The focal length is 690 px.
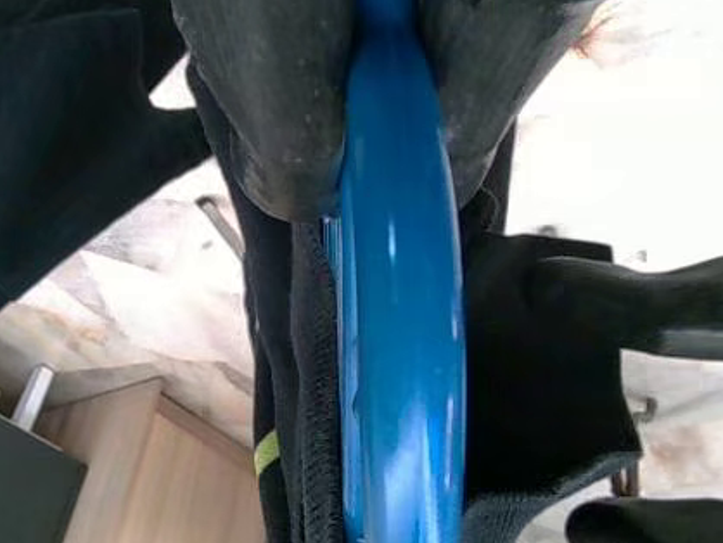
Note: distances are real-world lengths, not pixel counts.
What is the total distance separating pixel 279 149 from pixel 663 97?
102.2cm

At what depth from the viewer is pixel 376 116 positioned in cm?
6.0

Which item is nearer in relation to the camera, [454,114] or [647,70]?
[454,114]

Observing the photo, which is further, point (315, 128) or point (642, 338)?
point (642, 338)

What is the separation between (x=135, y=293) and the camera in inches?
54.93

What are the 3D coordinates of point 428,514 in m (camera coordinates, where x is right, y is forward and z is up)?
(0.006, 0.064, -0.023)

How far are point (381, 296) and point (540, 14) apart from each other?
0.097 ft

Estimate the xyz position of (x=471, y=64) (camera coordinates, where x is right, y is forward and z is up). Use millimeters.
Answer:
(10, 65, 20)

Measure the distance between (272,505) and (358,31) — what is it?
10.4 cm

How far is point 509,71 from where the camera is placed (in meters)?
0.07

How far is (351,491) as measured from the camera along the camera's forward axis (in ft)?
0.27

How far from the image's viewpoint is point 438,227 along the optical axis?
6.1 cm

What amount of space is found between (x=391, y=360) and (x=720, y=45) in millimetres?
1006

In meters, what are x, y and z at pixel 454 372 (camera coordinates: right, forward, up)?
(0.008, 0.063, -0.009)

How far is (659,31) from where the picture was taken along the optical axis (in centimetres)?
89.3

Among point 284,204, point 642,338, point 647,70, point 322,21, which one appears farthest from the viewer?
point 647,70

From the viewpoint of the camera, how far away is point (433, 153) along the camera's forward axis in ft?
0.20

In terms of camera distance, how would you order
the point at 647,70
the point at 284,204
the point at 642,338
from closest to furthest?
the point at 284,204 → the point at 642,338 → the point at 647,70

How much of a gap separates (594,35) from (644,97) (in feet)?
0.43

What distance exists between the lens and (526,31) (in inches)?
2.49

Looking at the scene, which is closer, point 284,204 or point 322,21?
point 322,21

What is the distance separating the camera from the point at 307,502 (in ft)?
0.36
